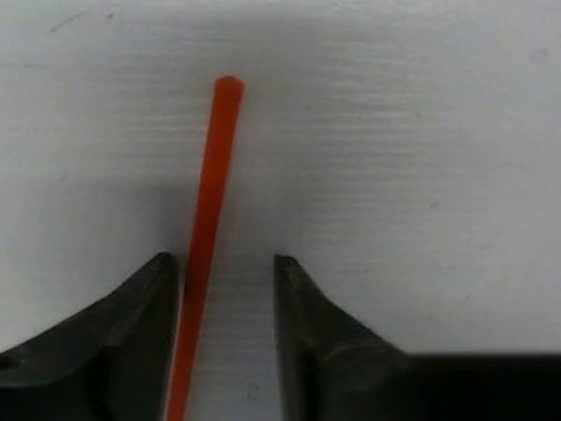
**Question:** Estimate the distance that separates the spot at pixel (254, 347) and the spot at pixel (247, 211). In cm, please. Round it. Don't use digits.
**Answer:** Four centimetres

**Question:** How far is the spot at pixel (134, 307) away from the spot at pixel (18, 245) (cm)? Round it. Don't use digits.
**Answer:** Six centimetres

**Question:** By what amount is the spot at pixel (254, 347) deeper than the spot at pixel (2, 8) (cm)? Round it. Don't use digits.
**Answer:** Four centimetres

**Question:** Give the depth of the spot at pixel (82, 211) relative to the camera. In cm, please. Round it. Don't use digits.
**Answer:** Fourteen centimetres

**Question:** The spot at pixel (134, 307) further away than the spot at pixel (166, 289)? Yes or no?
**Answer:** No

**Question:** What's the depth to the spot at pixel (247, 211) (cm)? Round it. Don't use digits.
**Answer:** Fifteen centimetres

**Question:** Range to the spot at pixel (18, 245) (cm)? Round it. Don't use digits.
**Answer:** Fifteen centimetres

